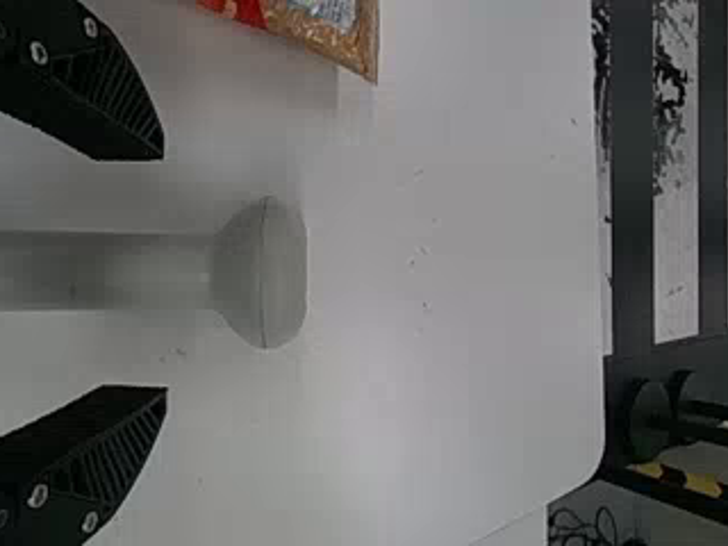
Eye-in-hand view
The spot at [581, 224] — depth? Approximately 0.439 m.
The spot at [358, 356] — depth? Approximately 0.305 m.
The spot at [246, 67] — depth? Approximately 0.261 m.
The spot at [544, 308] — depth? Approximately 0.411 m.
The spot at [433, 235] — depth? Approximately 0.340 m.
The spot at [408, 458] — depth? Approximately 0.330 m.
